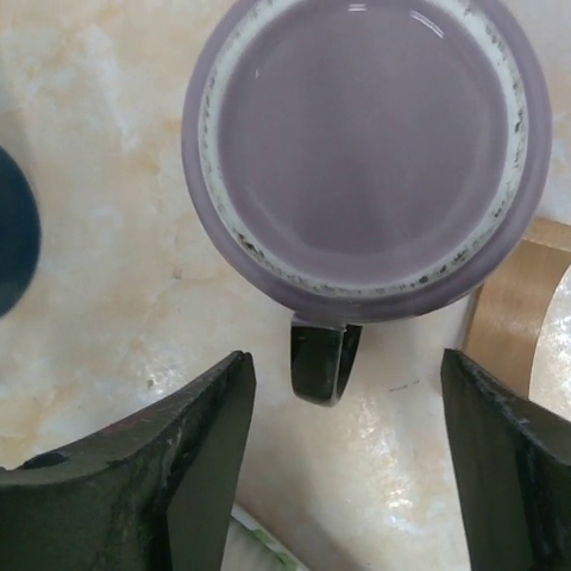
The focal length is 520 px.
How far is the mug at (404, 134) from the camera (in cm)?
11.2
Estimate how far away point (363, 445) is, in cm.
20.7
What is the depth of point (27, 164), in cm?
20.7
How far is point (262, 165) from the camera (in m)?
0.114
